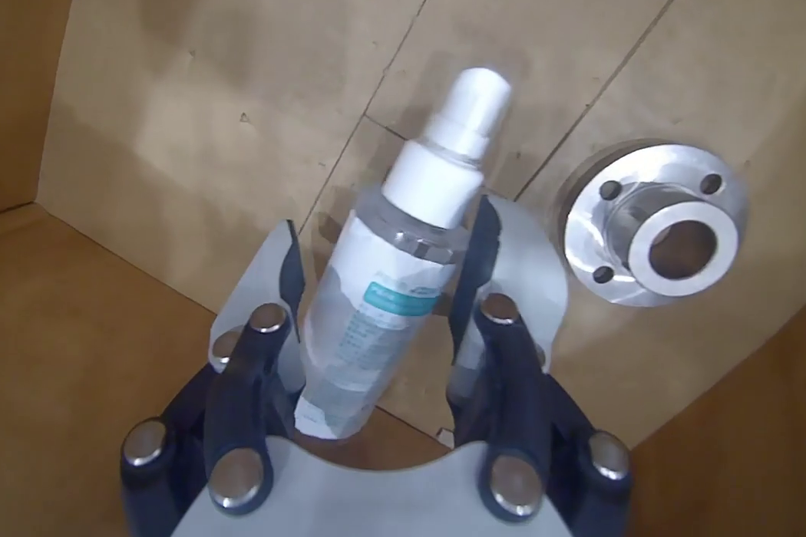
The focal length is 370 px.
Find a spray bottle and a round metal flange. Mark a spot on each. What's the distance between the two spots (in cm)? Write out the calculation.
Spray bottle: pixel (403, 241), depth ≈ 9.9 cm
Round metal flange: pixel (652, 229), depth ≈ 10.0 cm
Offset in the image plane ≈ 7.0 cm
Depth offset = 10.0 − 9.9 = 0.1 cm
Straight-line distance = √(offset in the image plane² + depth offset²) = √(7.0² + 0.1²) = 7.0 cm
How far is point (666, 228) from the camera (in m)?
0.105
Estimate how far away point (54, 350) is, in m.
0.117
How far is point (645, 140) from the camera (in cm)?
11.2
